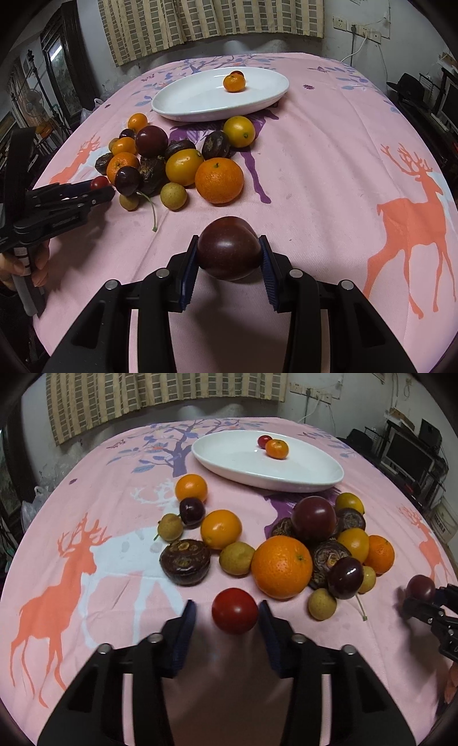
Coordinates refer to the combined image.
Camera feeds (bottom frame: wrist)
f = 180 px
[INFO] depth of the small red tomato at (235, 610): 10.3 cm.
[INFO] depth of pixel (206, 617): 12.2 cm.
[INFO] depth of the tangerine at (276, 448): 25.6 cm.
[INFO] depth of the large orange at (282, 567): 10.8 cm.
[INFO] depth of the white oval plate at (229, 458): 26.2 cm.
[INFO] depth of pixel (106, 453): 33.6 cm.
